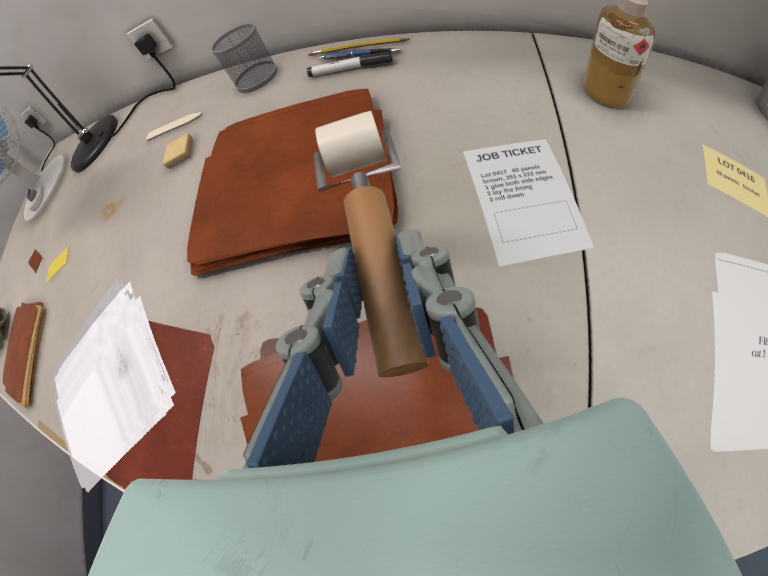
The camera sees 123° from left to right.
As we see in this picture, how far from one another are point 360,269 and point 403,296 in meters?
0.027

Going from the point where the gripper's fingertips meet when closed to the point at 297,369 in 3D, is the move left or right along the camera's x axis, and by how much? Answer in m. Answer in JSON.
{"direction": "left", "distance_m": 0.024}

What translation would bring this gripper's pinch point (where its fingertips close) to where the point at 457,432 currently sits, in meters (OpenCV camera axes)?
(0.066, 0.130, 0.118)

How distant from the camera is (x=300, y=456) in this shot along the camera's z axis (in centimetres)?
9.1

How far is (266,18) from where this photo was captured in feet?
1.589

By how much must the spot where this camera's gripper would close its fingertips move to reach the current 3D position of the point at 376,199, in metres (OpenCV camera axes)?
(-0.002, -0.043, 0.019)

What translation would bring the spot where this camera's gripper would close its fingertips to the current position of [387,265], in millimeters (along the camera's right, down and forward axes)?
(4, -6, 1)

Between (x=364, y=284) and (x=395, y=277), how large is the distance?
0.016 meters

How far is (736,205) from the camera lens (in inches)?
11.43

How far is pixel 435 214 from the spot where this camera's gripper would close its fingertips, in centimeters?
21.5

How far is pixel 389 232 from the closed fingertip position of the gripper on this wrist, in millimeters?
27

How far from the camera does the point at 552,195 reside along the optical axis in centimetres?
34.6

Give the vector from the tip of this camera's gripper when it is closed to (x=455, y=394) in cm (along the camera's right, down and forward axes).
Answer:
(6.5, 9.9, 13.0)

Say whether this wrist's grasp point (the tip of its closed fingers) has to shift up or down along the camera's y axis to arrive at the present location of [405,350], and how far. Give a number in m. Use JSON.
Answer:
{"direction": "down", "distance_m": 0.032}

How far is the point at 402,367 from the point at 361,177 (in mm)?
114

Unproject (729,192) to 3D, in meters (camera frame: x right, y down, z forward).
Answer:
(0.451, -0.125, 0.297)

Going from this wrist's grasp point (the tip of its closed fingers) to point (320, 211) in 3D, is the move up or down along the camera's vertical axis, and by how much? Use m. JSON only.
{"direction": "up", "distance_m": 0.076}

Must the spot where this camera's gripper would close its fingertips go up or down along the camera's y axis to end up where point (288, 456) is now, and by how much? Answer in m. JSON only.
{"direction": "down", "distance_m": 0.050}

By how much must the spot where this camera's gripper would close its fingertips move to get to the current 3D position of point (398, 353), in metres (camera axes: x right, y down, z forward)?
(0.008, 0.033, -0.018)

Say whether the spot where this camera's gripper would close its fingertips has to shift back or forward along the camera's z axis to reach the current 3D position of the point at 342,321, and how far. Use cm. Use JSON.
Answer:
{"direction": "back", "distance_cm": 3.9}
